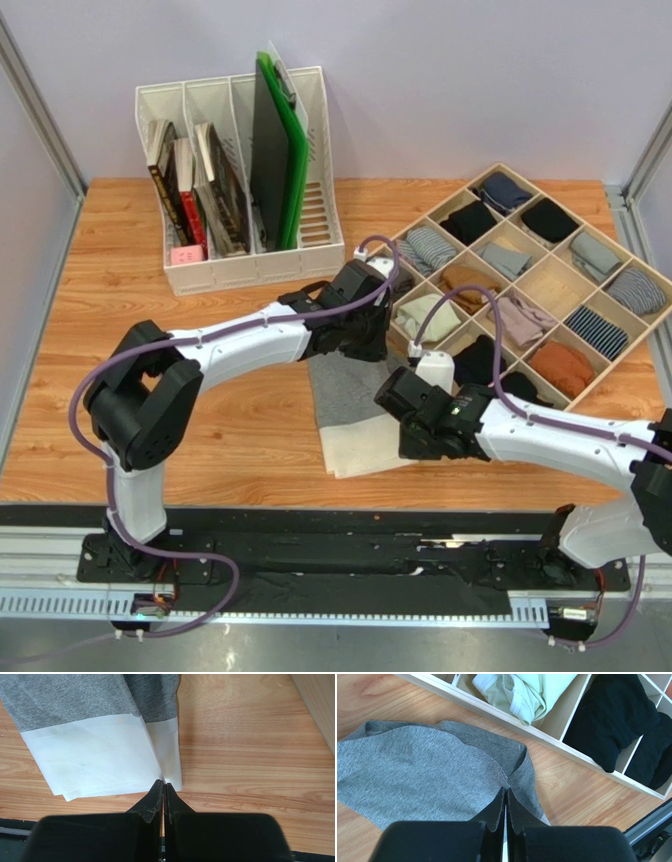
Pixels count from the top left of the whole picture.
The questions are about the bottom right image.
Question: Quick one: depth of the pale green garment seen at [521, 689]?
Answer: 13.9 centimetres.

Question: What's the camera's distance to the spot at pixel [391, 731]?
Answer: 15.8 centimetres.

Question: Estimate depth: the grey fabric seen at [423, 776].
Answer: 18.1 centimetres.

Question: What is the Euclidean distance between the pale green garment seen at [521, 689] and the grey fabric seen at [423, 776]?
Answer: 13.1 centimetres.

